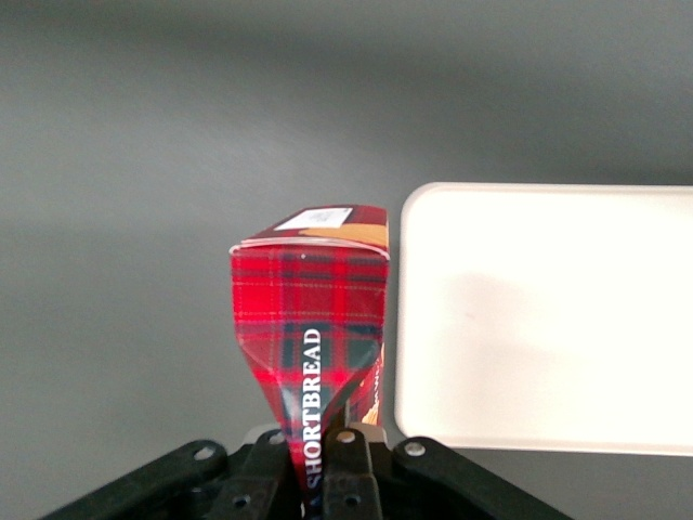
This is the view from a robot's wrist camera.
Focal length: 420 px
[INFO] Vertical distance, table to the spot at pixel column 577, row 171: 0.0 centimetres
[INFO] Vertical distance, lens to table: 41.5 centimetres
